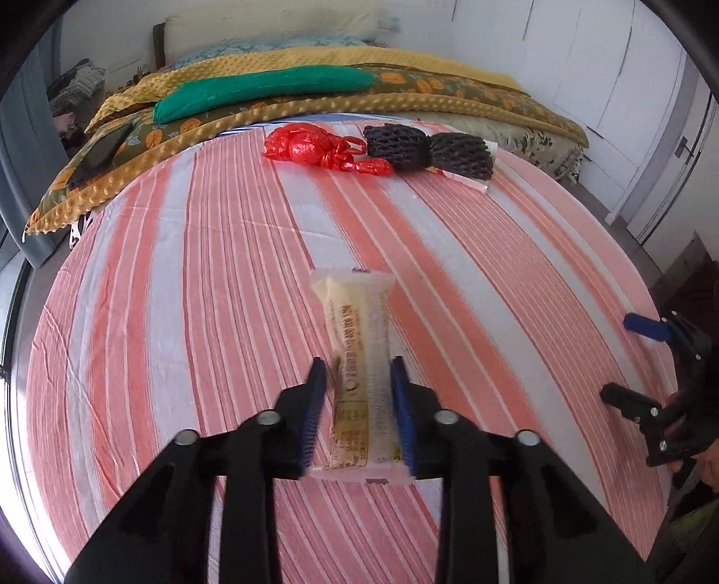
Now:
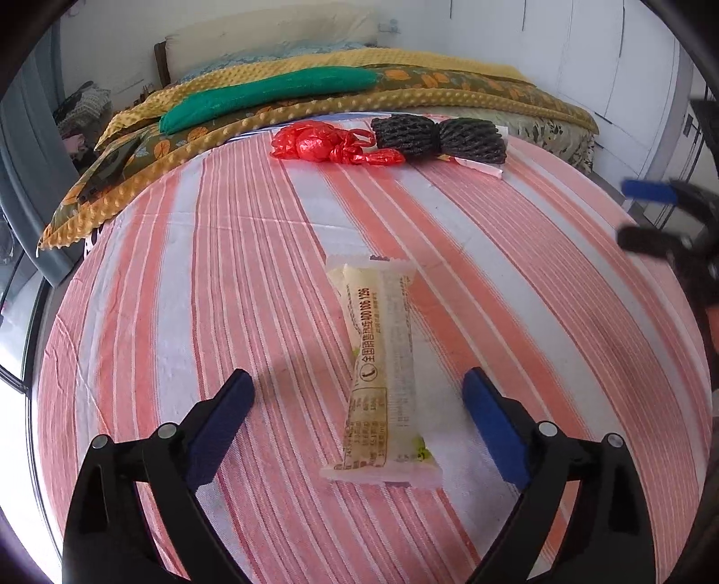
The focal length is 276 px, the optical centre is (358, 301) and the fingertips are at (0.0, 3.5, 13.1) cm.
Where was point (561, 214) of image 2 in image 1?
[541, 232]
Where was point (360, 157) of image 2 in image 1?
[350, 165]
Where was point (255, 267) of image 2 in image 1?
[245, 272]
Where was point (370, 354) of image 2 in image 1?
[353, 370]
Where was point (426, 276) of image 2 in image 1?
[406, 290]
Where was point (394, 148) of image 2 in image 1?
[384, 157]
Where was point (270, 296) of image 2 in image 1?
[260, 302]
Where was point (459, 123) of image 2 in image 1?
[449, 138]
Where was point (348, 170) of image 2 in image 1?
[337, 177]
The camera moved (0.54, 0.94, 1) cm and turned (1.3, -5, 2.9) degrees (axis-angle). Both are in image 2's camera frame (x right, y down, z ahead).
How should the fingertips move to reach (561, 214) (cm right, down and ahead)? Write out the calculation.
Same point in image 1: (541, 232)
Lens distortion: too large to triangulate
Depth ≈ 20.2 cm
Right of the camera ≈ 19.5 cm
Down from the camera ≈ -8.4 cm
Offset = (right, down, depth) - fingertips = (19.5, -8.4, 20.2) - (0.0, 3.5, 13.1) = (19.5, -11.9, 7.1) cm
Is that point where the fingertips would close? no
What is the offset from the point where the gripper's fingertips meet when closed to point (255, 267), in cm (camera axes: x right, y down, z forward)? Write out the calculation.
Same point in image 1: (245, 272)
Lens distortion: small
Corrected for the turn = (245, 272) rotated by (-1.3, 5, -2.9) degrees = (271, 284)
Disparity in y = 284 - 267 = 17 px
Pixels from centre = 284 - 301 = -17 px
Depth = (focal length × move down - pixels from centre × move ahead) / disparity = (276 × 0.94 - (-17) × 1) / 17 = (259.44 - (-17)) / 17 = 276.44 / 17 = 16.3 cm
Right of the camera ≈ -6.4 cm
Down from the camera ≈ -2.1 cm
Offset = (right, down, depth) - fingertips = (-6.4, -2.1, 16.3) - (0.0, 3.5, 13.1) = (-6.4, -5.6, 3.2) cm
Is that point where the fingertips would close? no
